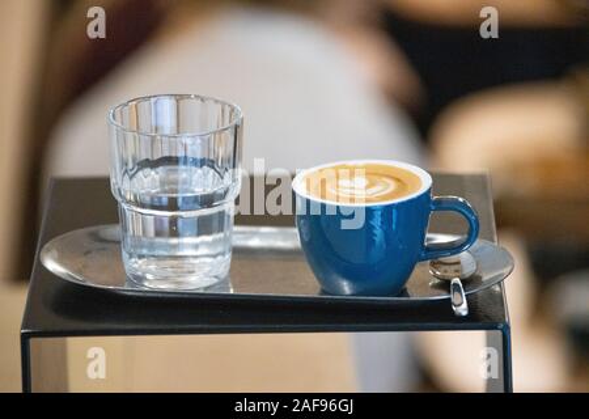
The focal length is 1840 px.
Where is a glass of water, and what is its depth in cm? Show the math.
Location: (176, 187)
Opposite edges: (174, 94), (177, 288)
Apparent size = sqrt((177 - 174)**2 + (288 - 94)**2) = 194 px
Actual size ~ 11.4 cm
Depth = focal length * actual size / apparent size = 1840 * 11.4 / 194 = 108.1 cm
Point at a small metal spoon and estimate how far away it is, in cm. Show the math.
Location: (454, 278)
Opposite edges: (452, 257), (461, 316)
Apparent size = sqrt((461 - 452)**2 + (316 - 257)**2) = 60 px
Actual size ~ 3.5 cm
Depth = focal length * actual size / apparent size = 1840 * 3.5 / 60 = 107.3 cm
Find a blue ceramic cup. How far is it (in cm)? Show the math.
Location: (373, 235)
Opposite edges: (301, 244), (478, 221)
Apparent size = sqrt((478 - 301)**2 + (244 - 221)**2) = 178 px
Actual size ~ 10.2 cm
Depth = focal length * actual size / apparent size = 1840 * 10.2 / 178 = 105.4 cm
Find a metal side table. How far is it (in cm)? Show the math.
Location: (229, 316)
Opposite edges: (29, 296), (504, 292)
Apparent size = sqrt((504 - 29)**2 + (296 - 292)**2) = 475 px
Actual size ~ 27.2 cm
Depth = focal length * actual size / apparent size = 1840 * 27.2 / 475 = 105.4 cm
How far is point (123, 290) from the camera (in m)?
1.064
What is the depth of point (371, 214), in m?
1.036
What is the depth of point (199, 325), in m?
1.033
